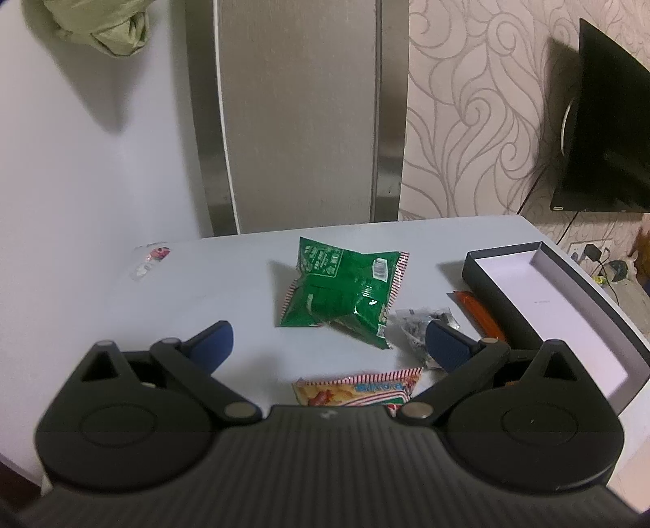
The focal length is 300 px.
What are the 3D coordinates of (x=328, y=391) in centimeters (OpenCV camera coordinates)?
(0.0, 10.2, 20.7)

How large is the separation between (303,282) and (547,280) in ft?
1.270

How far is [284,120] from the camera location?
0.495 meters

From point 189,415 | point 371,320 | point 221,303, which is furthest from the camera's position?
point 221,303

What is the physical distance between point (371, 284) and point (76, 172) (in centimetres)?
50.0

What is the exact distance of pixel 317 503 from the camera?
0.116 feet

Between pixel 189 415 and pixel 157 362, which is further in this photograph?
pixel 157 362

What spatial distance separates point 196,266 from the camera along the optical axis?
0.438 m

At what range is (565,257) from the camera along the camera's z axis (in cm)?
44.8

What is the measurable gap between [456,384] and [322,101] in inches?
20.20

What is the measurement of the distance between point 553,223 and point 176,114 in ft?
3.437

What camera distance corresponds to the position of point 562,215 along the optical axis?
74.0cm

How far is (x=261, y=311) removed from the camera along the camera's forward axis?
36.2 centimetres

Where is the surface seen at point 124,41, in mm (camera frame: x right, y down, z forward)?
(-279, -289, 263)

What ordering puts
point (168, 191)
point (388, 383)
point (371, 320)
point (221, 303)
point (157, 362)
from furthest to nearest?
point (168, 191) > point (221, 303) > point (371, 320) > point (388, 383) > point (157, 362)

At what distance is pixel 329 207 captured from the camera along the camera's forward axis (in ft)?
1.966

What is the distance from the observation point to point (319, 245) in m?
0.345

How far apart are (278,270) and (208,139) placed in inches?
10.78

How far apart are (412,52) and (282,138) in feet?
1.024

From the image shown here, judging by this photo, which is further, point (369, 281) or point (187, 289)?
point (187, 289)

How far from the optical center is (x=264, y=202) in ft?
1.893

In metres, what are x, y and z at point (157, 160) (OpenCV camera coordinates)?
(-0.357, -0.192, 0.534)
